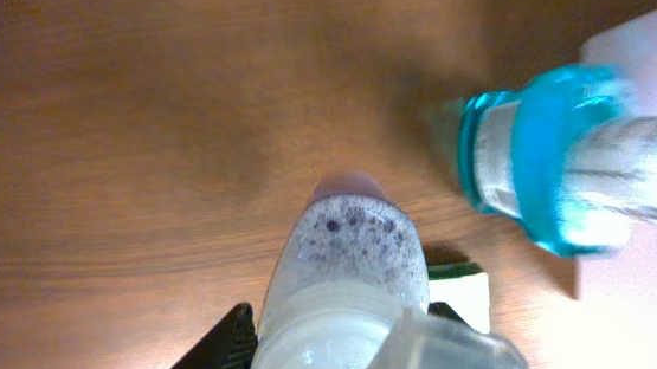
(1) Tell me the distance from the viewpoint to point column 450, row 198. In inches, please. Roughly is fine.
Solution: Approx. 11 in.
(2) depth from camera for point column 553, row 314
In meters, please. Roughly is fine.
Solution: Approx. 0.28 m.
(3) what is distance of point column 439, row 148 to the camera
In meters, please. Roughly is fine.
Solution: Approx. 0.27 m.
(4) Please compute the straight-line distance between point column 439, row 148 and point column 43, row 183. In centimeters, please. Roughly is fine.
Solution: Approx. 30 cm.
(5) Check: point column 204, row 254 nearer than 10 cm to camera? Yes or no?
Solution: No.
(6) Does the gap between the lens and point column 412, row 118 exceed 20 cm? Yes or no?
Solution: Yes.
